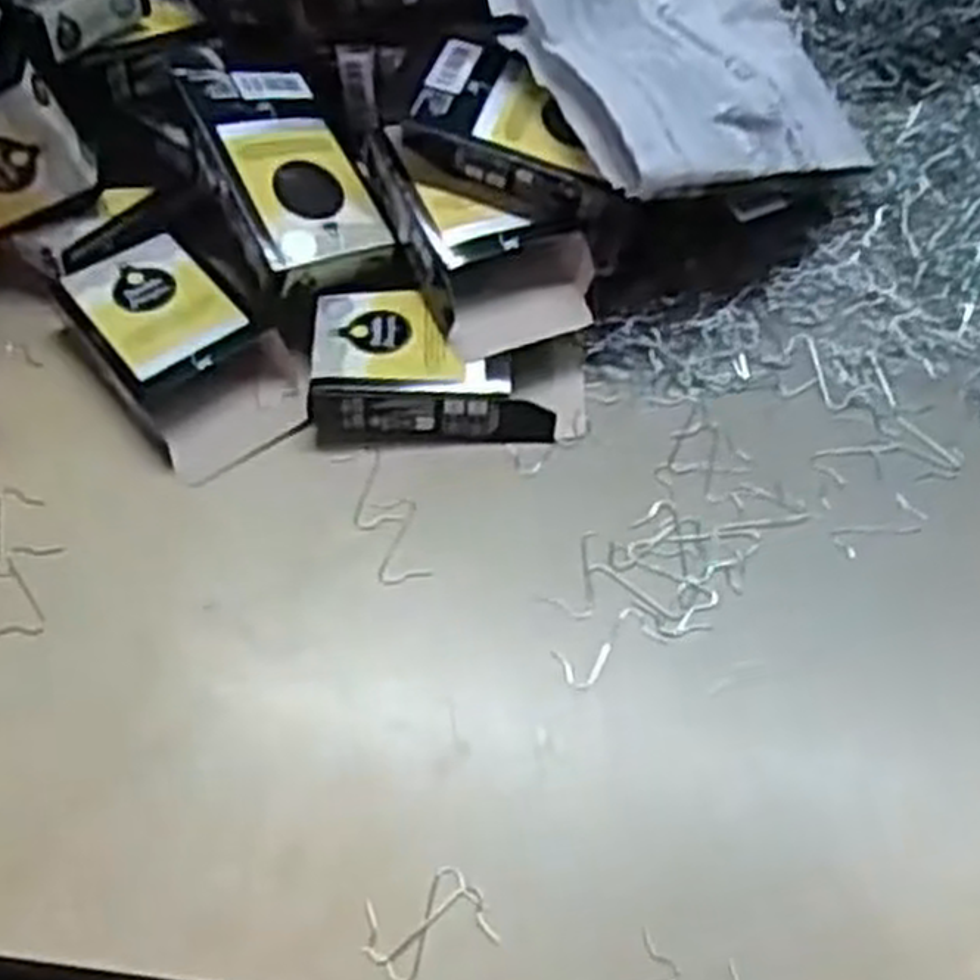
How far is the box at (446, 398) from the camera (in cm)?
42.2
